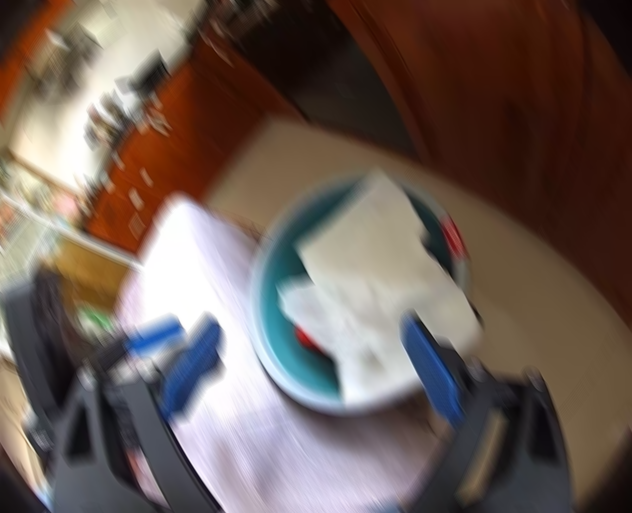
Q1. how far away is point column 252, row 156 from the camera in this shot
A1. 132.7 cm.

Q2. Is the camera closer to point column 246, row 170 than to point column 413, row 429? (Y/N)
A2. N.

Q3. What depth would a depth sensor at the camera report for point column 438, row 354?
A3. 7.9 cm.

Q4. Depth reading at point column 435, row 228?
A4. 19.8 cm.

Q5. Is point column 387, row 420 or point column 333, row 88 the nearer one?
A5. Point column 387, row 420.

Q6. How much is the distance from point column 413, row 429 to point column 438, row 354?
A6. 28.1 cm.

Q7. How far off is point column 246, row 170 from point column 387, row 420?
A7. 134.2 cm.

